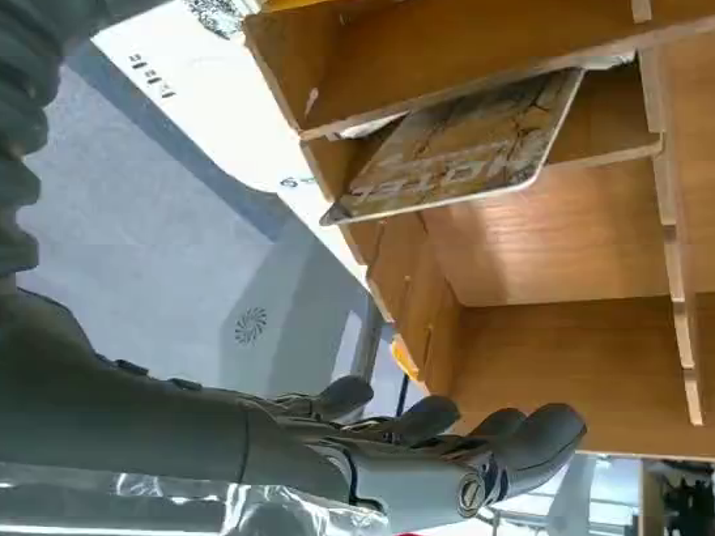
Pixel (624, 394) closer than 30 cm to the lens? Yep
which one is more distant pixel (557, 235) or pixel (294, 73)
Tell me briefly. Probably pixel (557, 235).
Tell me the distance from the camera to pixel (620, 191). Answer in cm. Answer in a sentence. I'd say 18.9 cm.
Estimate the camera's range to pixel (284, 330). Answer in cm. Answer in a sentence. Its depth is about 121.2 cm.
